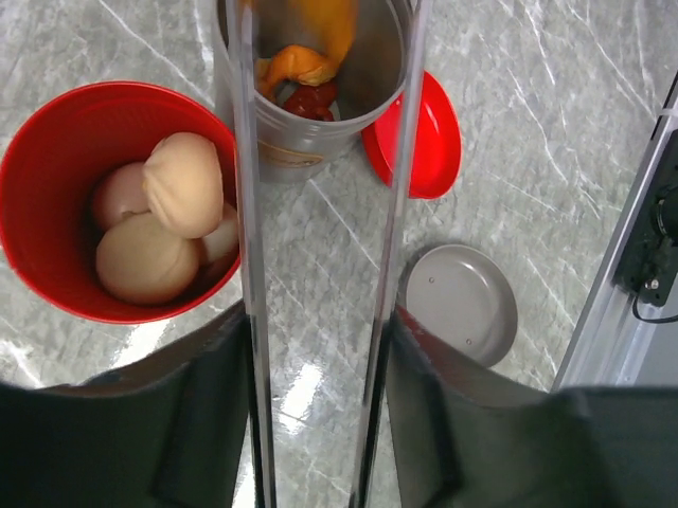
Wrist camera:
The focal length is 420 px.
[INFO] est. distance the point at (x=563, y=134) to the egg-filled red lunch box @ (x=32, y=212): 458 millimetres
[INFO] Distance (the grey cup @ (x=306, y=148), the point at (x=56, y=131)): 119 millimetres
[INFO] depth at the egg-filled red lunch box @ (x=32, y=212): 189 millimetres
